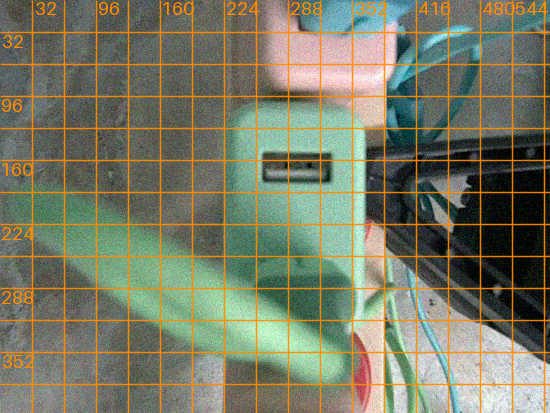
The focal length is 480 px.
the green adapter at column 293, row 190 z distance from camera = 3.6 in.
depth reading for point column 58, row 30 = 7.5 in.
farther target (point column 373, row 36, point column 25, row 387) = Point column 25, row 387.
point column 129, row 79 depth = 7.9 in.
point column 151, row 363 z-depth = 8.3 in.
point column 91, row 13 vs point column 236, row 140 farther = Point column 91, row 13.
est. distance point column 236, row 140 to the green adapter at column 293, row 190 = 0.6 in.
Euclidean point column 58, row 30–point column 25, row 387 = 5.1 in.
